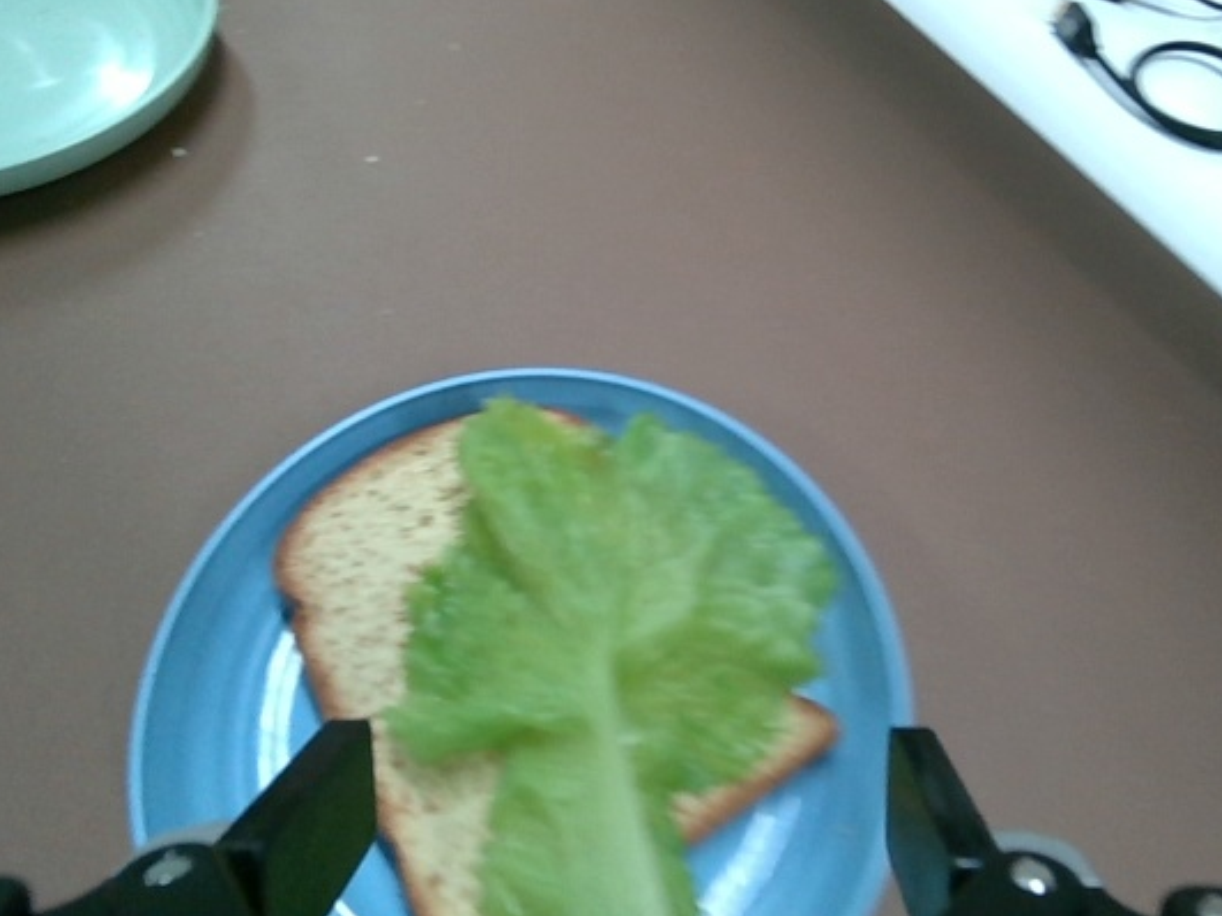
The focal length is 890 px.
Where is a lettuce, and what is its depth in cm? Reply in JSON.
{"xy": [615, 620], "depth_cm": 22.5}
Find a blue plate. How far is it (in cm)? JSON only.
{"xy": [790, 880], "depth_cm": 23.3}
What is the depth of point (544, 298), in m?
0.34
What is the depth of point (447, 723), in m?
0.21
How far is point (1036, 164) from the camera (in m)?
0.44
